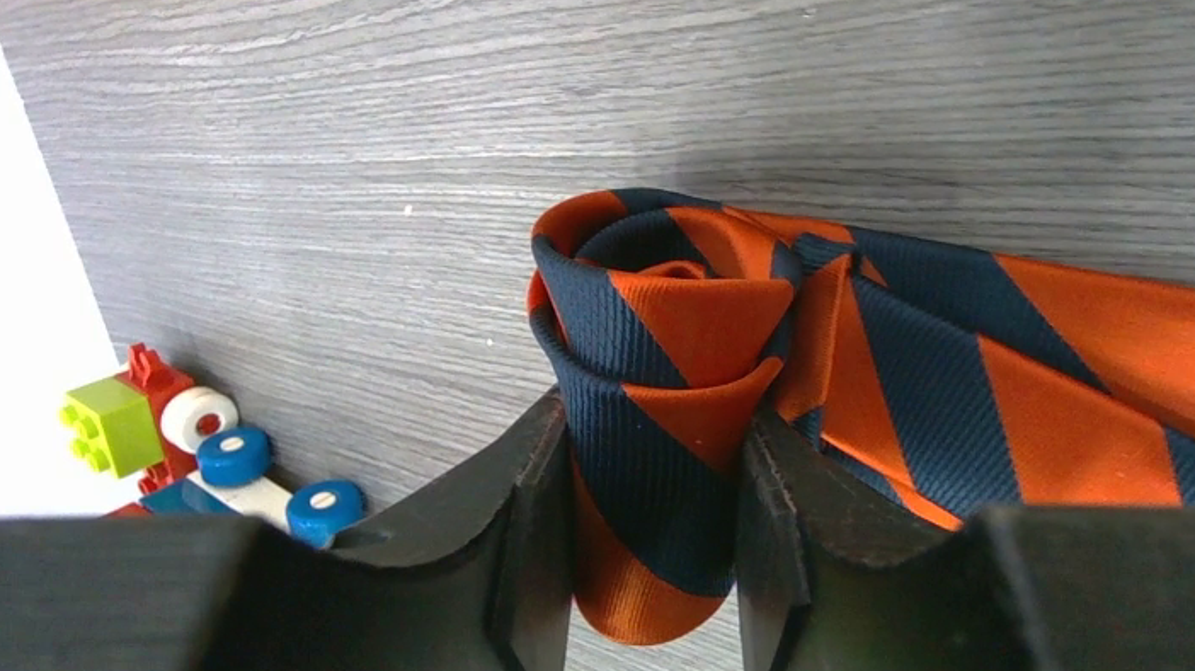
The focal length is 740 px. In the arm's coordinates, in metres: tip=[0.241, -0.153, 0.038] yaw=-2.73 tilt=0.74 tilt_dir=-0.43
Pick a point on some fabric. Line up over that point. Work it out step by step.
Fabric: at (998, 378)
Where the gripper would land: (718, 360)
Gap right in the picture ≈ 0.061 m
Gap up in the picture ≈ 0.016 m, after correcting for the viewing angle (in raw pixels, the point is below the landing spot)
Picture right, in the arm's axes = (cos(yaw), sin(yaw)) = (cos(-2.73), sin(-2.73)) = (-0.916, -0.400)
Picture up, in the arm's axes = (-sin(yaw), cos(yaw)) = (0.400, -0.916)
Move = gap right × picture right + gap up × picture up = 0.061 × (-0.916, -0.400) + 0.016 × (0.400, -0.916) = (-0.049, -0.039) m
Target = tip + move = (0.241, -0.153) + (-0.049, -0.039) = (0.192, -0.192) m
Distance to move = √((-0.049)² + (-0.039)²) = 0.063 m
Lined up before the move (within 0.02 m)? 0.063 ≥ 0.02, so no
